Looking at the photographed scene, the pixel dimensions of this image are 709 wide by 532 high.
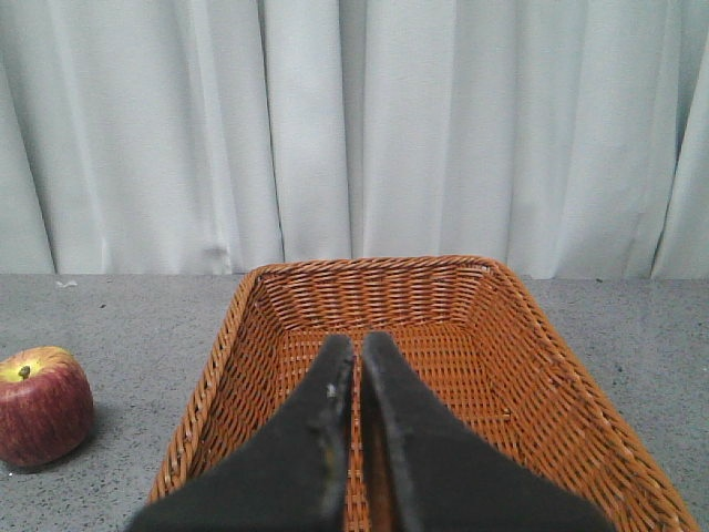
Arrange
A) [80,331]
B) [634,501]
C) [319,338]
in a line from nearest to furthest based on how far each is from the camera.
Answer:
[634,501], [319,338], [80,331]

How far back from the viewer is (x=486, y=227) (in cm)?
63.0

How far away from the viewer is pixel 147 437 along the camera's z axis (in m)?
0.390

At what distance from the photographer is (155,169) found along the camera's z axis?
61.4cm

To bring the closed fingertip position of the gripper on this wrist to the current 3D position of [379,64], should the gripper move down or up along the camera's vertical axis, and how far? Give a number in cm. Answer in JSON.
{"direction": "up", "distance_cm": 21.7}

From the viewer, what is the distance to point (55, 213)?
658 millimetres

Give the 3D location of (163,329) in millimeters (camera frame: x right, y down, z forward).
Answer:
(-188, 84, 538)

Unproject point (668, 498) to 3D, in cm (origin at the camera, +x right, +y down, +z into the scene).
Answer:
(14.2, 11.5, 25.0)

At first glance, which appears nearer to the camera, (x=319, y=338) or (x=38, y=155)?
(x=319, y=338)

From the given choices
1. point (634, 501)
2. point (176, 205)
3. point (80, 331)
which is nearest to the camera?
point (634, 501)

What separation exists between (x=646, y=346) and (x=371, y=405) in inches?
19.23

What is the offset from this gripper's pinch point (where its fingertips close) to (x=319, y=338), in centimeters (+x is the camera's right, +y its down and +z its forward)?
(-3.2, 5.2, 37.4)

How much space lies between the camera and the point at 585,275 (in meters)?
0.636

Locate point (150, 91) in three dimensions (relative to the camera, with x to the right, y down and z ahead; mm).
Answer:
(-216, -161, 580)

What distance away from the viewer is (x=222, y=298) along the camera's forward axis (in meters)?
0.600

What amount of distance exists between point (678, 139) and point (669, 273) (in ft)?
0.509

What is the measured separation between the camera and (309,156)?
590mm

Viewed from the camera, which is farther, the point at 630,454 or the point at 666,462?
the point at 666,462

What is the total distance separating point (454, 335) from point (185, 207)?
0.341m

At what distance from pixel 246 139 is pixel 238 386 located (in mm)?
304

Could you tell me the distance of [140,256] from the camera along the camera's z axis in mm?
662

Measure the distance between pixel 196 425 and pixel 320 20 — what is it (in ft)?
1.315

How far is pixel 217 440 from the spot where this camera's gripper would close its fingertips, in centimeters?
23.2

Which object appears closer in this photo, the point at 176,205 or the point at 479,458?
the point at 479,458

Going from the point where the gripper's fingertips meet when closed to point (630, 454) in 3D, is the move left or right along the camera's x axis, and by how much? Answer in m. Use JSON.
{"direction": "right", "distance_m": 0.139}

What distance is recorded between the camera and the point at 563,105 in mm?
581

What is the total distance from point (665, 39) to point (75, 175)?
0.644 metres
